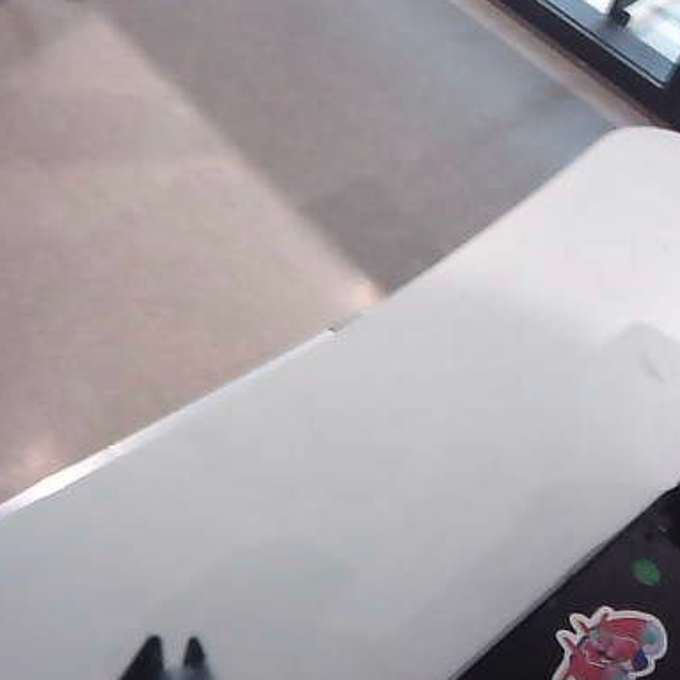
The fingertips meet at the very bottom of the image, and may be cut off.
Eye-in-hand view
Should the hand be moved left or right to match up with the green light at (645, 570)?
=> right
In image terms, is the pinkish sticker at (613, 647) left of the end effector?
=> no
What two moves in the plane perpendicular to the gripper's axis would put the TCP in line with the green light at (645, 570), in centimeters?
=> right 16.7 centimeters / down 15.8 centimeters
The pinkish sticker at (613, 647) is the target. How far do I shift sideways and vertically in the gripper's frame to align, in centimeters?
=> right 14.7 centimeters / down 17.1 centimeters
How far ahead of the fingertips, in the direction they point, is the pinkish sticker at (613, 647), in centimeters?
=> roughly 15.2 centimeters
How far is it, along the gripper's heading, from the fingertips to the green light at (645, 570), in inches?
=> roughly 7.0 inches
